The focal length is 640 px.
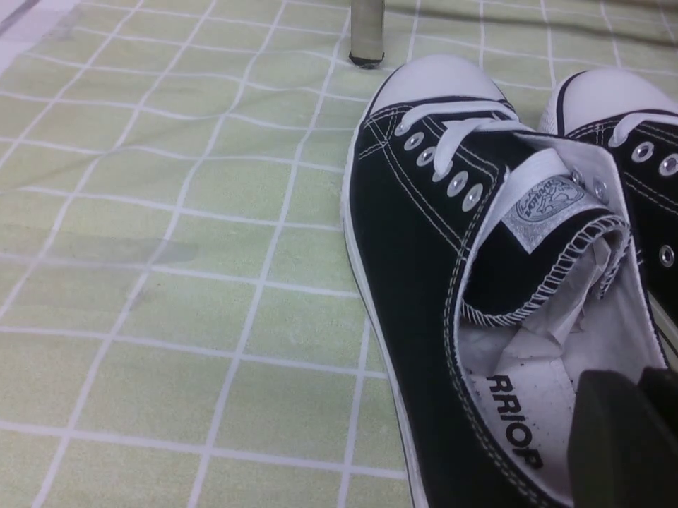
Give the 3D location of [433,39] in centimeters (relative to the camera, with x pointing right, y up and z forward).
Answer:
(6.6, 14.8, 44.0)

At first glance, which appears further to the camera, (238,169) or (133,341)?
(238,169)

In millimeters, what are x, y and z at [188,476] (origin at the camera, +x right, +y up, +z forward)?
(-51, -75, 220)

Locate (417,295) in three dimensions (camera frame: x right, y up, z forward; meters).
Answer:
(0.026, -0.014, 0.207)

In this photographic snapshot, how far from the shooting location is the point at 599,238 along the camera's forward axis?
0.601ft

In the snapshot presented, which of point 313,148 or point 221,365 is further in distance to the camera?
point 313,148

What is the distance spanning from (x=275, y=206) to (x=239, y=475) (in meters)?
0.138

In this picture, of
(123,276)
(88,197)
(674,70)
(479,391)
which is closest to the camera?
(479,391)

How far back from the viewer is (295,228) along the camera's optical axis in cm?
30.6

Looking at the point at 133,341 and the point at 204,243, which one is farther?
the point at 204,243

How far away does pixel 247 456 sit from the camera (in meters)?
0.225

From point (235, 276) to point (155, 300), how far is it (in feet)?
0.112

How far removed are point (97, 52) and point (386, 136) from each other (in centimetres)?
22.7

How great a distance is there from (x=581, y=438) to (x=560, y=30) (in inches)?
16.37

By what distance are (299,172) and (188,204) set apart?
58mm

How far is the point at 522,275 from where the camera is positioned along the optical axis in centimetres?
19.5

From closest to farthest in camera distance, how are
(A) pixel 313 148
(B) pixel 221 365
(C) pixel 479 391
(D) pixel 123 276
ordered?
(C) pixel 479 391
(B) pixel 221 365
(D) pixel 123 276
(A) pixel 313 148

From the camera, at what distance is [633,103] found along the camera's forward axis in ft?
0.962

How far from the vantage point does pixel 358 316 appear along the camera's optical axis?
0.884 ft

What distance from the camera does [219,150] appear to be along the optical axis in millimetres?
345

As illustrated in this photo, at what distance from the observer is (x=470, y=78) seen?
0.999 feet

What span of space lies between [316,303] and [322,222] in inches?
1.99

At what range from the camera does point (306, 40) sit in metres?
0.433
